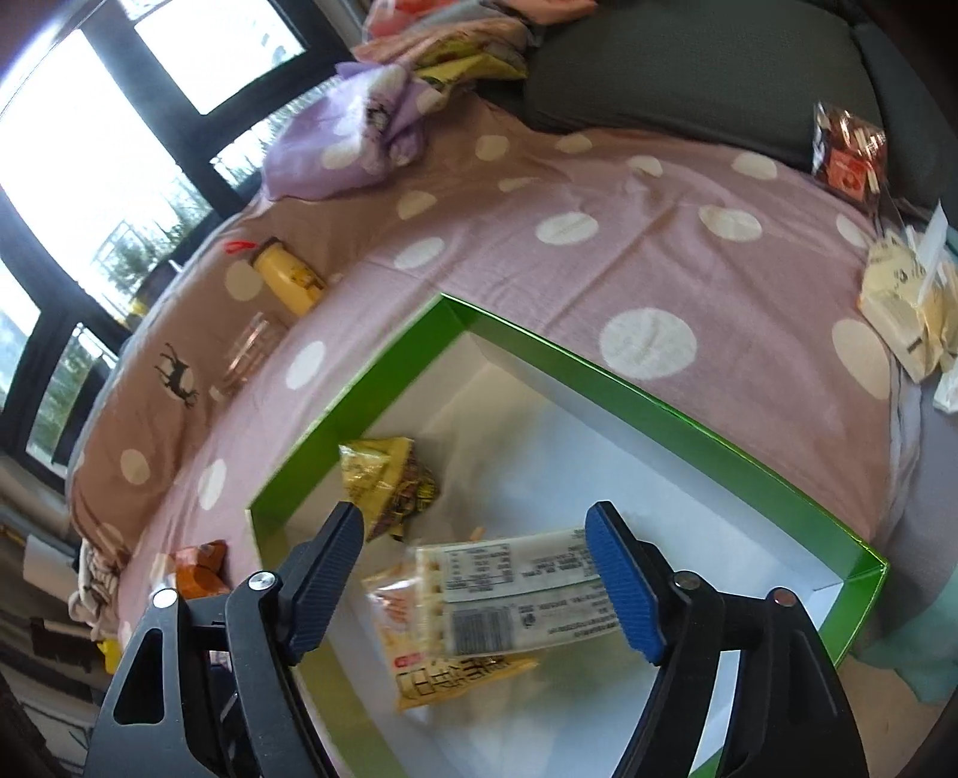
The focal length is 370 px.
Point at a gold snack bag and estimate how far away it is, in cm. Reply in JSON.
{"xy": [390, 485], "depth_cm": 20.7}
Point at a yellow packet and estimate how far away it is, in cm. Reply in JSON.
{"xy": [443, 671], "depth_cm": 14.1}
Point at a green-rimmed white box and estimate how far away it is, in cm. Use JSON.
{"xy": [372, 383], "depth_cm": 22.9}
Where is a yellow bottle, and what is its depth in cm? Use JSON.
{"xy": [288, 282], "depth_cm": 48.2}
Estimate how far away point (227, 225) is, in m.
0.489
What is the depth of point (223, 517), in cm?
34.0
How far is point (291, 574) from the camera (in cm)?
7.3
